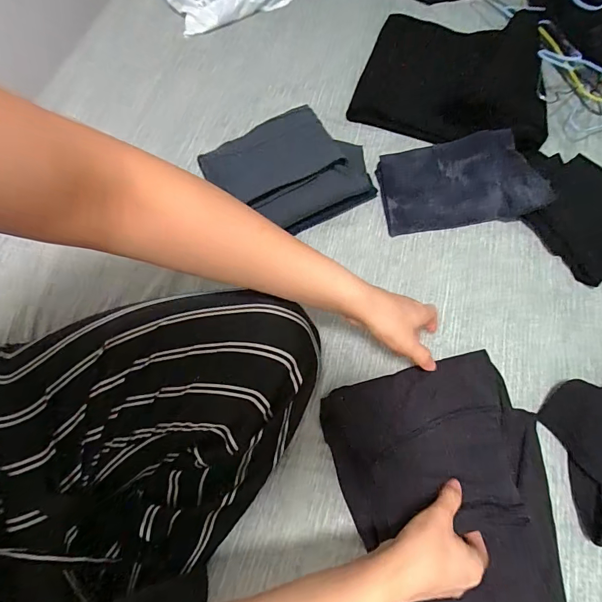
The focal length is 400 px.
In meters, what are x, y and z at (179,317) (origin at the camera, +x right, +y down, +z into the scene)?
(-0.112, 0.014, 0.396)

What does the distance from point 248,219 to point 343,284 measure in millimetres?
100

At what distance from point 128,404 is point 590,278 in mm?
573

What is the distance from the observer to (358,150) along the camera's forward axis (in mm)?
558

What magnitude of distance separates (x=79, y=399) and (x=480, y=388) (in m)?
0.411

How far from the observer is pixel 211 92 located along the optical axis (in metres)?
0.697

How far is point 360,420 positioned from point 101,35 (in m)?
0.818

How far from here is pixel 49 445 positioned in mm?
392

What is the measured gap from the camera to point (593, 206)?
50.4 centimetres

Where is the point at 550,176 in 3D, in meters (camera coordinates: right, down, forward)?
(0.350, -0.175, 0.507)

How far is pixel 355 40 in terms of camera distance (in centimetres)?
71.2

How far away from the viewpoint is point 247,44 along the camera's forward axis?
0.714 meters

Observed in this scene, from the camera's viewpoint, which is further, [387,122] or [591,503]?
[387,122]

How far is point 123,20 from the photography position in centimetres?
77.1

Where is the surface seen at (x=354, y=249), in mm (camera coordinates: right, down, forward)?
(79, -75, 550)

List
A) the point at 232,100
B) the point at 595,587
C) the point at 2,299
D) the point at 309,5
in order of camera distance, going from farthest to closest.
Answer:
the point at 309,5, the point at 232,100, the point at 2,299, the point at 595,587

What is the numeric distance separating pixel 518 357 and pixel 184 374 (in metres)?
0.388

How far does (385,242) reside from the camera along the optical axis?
1.811 feet

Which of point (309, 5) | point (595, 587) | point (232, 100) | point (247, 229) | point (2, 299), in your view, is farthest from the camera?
point (309, 5)

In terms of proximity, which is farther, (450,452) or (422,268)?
(422,268)

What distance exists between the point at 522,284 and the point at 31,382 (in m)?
0.564

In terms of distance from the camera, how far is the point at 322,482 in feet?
1.485

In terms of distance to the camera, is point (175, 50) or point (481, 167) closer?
point (481, 167)
